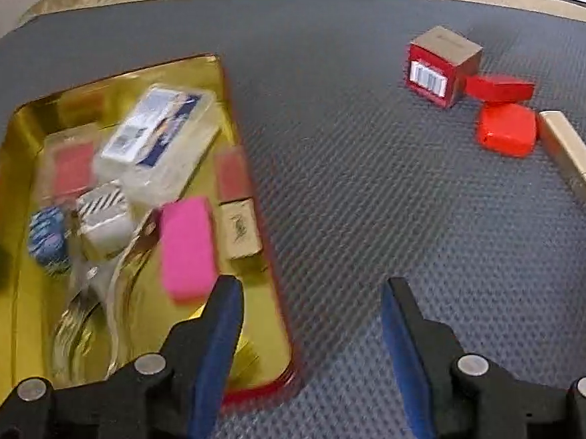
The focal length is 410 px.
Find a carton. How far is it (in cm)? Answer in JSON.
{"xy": [445, 66], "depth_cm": 28.3}
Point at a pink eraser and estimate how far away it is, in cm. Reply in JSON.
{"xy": [188, 250], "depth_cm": 22.1}
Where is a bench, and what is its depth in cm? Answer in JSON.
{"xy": [452, 196], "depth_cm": 25.8}
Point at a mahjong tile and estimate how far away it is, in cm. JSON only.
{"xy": [241, 230], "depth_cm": 22.3}
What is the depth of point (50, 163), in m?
0.265
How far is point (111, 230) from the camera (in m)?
0.217
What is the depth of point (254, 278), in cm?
22.4
